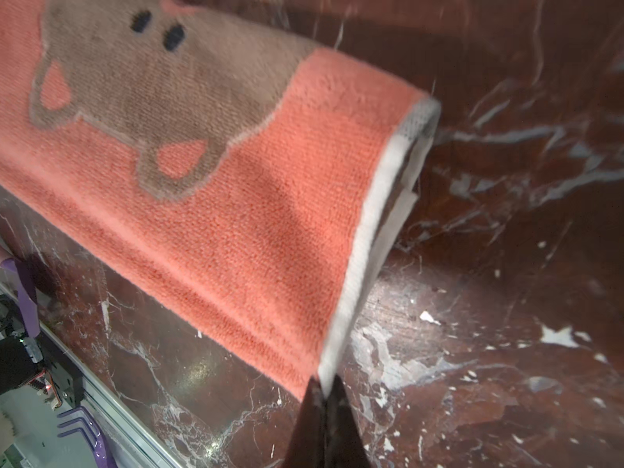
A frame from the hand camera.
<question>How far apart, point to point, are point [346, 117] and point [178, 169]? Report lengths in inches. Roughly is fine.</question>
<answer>approx. 3 inches</answer>
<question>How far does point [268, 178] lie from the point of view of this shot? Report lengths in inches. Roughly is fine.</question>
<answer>approx. 4 inches</answer>
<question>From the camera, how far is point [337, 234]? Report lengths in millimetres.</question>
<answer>approx. 87 millimetres</answer>
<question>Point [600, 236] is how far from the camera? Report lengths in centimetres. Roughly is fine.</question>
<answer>approx. 9 centimetres</answer>
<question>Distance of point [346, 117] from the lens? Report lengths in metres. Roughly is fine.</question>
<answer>approx. 0.09 metres</answer>
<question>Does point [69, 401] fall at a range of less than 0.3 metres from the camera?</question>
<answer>no</answer>
